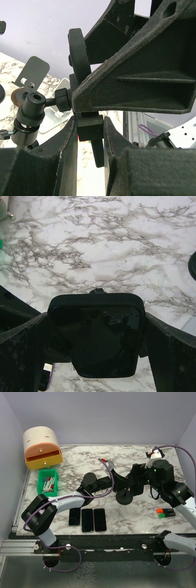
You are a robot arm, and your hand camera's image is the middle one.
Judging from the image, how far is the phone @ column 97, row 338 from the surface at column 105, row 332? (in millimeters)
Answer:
12 mm
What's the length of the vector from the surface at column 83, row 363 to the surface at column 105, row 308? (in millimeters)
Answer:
92 mm
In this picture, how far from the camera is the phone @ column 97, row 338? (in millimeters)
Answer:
141 mm
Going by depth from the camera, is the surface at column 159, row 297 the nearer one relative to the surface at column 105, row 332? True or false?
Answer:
false
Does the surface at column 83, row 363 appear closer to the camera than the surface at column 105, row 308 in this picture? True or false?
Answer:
false
